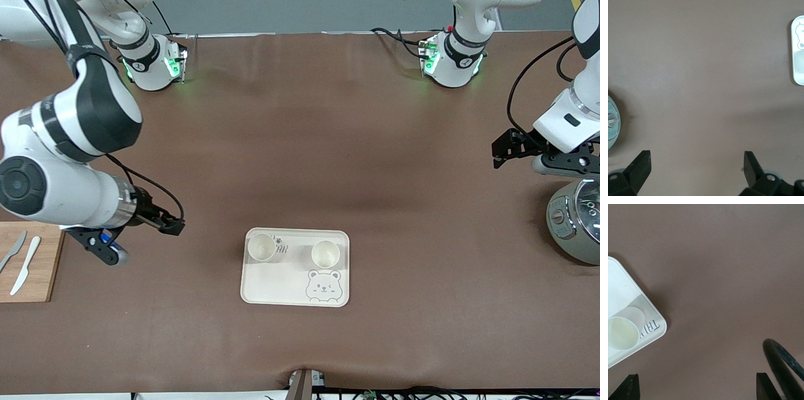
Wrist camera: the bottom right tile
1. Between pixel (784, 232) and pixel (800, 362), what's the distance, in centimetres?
Close to 33.9 centimetres.
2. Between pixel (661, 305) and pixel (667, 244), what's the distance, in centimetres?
Close to 13.6 centimetres.
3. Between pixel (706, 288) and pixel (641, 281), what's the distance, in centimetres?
Close to 14.4 centimetres.
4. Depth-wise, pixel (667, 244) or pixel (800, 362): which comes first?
Looks like pixel (667, 244).
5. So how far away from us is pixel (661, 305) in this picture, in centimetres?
Roughly 46.3 centimetres.
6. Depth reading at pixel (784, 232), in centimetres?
Roughly 41.1 centimetres from the viewpoint.
